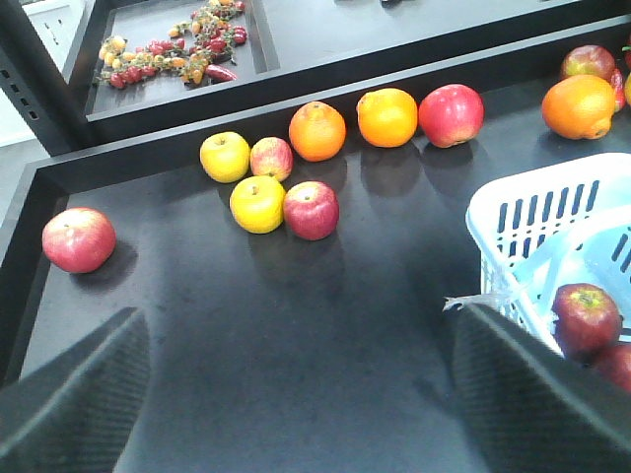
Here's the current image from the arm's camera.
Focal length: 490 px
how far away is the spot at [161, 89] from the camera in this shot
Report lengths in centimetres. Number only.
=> 104.7
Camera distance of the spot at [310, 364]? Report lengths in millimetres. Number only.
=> 551
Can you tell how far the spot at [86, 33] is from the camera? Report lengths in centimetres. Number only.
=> 116.5
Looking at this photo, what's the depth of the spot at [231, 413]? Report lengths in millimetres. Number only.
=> 528
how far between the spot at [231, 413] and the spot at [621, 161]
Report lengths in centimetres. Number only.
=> 47.6
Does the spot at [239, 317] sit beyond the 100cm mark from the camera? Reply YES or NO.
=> NO
